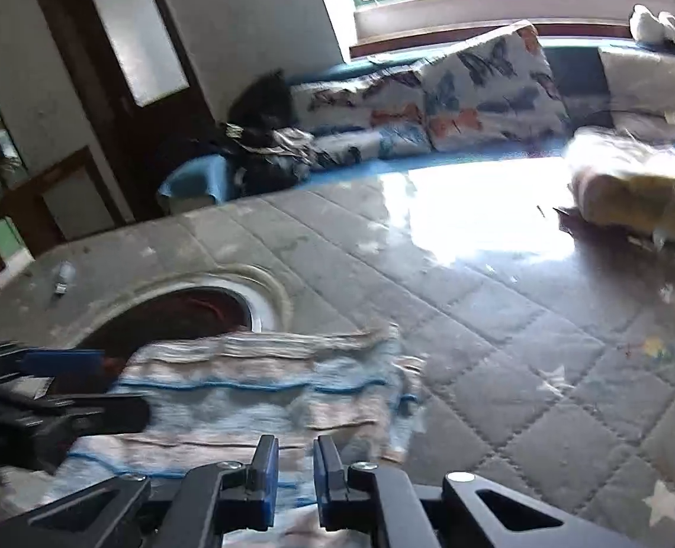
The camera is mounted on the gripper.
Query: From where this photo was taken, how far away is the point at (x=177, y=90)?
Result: approximately 2.372 m
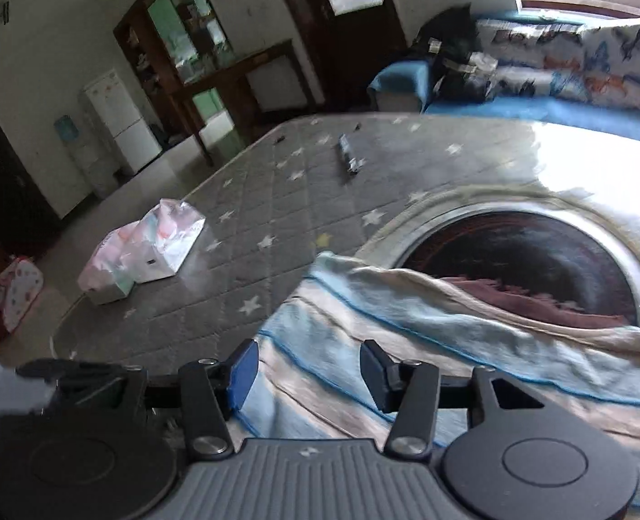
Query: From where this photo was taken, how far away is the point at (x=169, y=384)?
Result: approximately 0.083 m
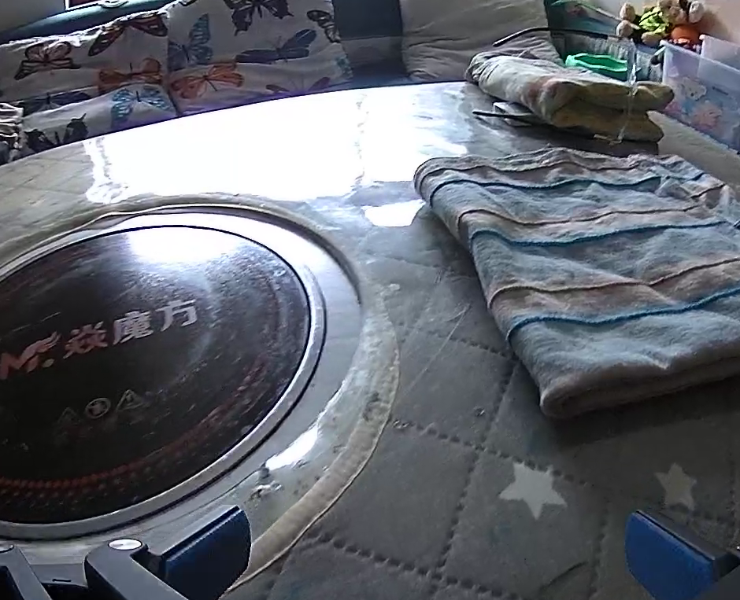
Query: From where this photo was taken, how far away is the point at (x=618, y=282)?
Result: approximately 0.271 m
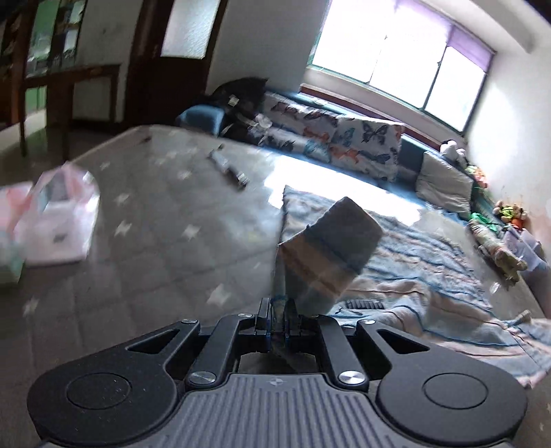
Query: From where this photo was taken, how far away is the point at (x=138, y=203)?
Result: approximately 0.318 m
